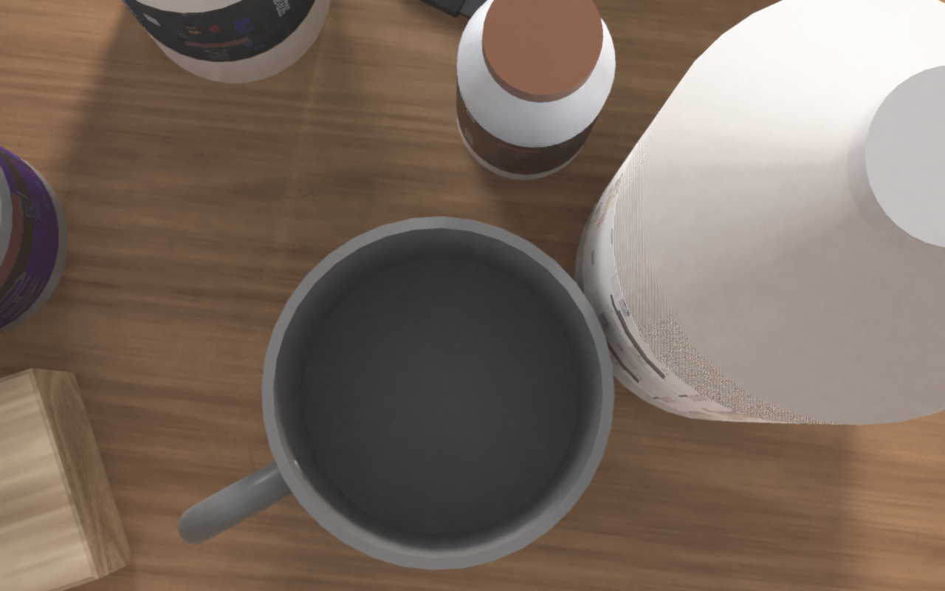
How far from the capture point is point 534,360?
25.36 inches

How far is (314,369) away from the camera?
0.643m

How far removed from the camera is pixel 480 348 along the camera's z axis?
64.4 centimetres

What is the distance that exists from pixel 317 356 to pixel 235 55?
99 millimetres

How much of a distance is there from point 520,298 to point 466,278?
1.8 cm

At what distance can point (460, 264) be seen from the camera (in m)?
0.646

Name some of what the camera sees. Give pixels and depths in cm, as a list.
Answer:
- mug (429,397): 64.3 cm

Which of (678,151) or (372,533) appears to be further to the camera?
(372,533)

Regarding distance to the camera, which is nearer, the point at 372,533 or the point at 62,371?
the point at 372,533

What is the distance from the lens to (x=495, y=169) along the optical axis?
643mm

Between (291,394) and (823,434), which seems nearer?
(291,394)

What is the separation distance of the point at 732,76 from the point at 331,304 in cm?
24.5

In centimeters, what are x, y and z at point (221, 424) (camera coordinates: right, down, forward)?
(-7.8, 4.0, 64.6)

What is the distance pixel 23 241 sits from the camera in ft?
1.915

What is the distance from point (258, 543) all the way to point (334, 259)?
0.139 m

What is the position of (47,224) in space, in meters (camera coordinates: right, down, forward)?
(-0.125, -0.021, 0.616)

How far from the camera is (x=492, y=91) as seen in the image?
0.542m

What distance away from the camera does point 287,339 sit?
1.810ft
